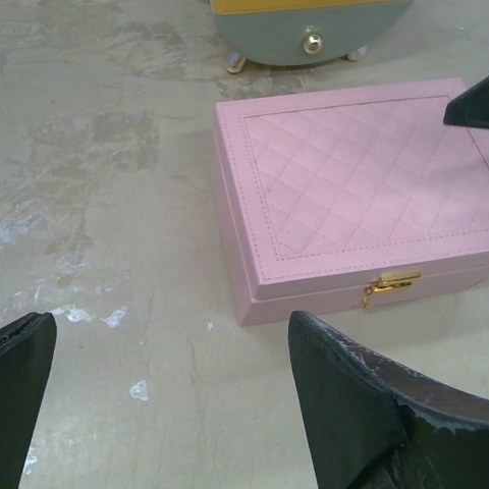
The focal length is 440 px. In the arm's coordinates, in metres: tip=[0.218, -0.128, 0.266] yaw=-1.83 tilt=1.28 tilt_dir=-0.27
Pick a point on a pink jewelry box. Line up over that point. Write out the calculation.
Pink jewelry box: at (376, 213)
Spot straight below the gripper: (177, 406)
Gap right in the picture ≈ 0.152 m
Gap up in the picture ≈ 0.129 m
Picture right, in the arm's axes = (cos(yaw), sin(yaw)) = (cos(-1.83), sin(-1.83)) = (-0.256, -0.967)
Picture up, in the arm's axes = (-sin(yaw), cos(yaw)) = (0.967, -0.256)
Move = gap right × picture right + gap up × picture up = 0.152 × (-0.256, -0.967) + 0.129 × (0.967, -0.256) = (0.086, -0.180) m
Target = tip + move = (0.218, -0.128) + (0.086, -0.180) = (0.304, -0.308) m
Distance to move = √(0.086² + (-0.180)²) = 0.199 m
Lined up before the move (within 0.02 m)? 0.199 ≥ 0.02, so no
